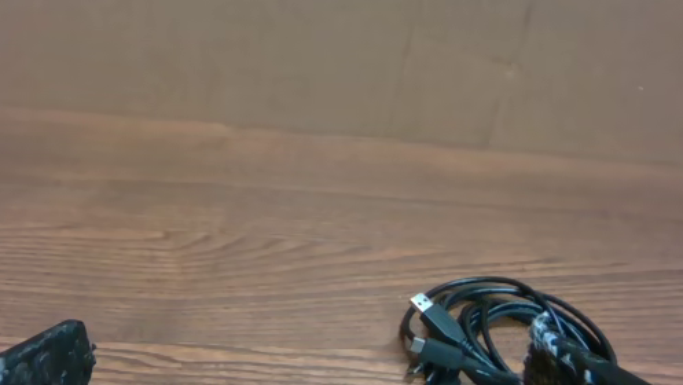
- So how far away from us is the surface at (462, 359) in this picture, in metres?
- 0.278 m
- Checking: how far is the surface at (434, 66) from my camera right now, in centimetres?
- 59.9 cm
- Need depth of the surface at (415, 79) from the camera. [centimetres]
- 60.5 cm
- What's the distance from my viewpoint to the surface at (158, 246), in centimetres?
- 36.8 cm
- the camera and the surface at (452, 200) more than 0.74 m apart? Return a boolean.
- False
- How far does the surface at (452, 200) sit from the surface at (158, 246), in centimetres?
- 31.5 cm
